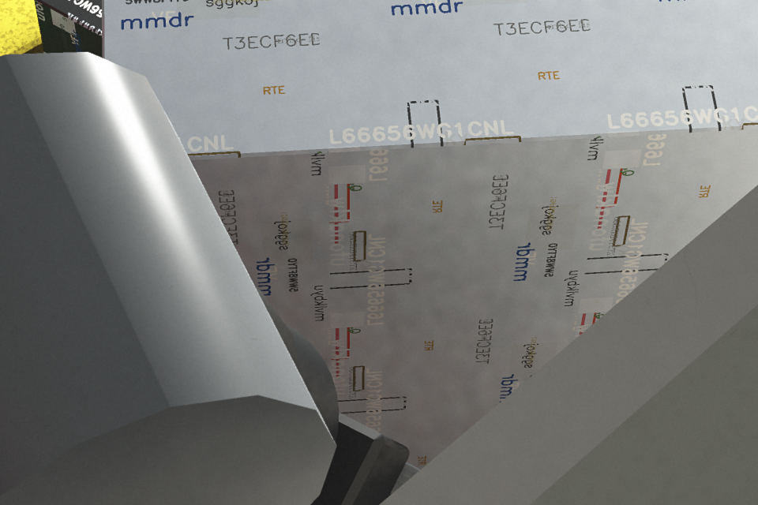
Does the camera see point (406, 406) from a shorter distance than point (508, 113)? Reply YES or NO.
NO
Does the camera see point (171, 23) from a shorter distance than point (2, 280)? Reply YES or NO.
NO
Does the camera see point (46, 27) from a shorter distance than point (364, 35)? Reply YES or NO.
NO
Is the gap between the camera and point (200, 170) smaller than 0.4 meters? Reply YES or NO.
NO
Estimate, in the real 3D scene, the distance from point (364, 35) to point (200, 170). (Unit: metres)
Roughly 0.062 meters
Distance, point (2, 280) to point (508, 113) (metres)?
Roughly 0.232 meters
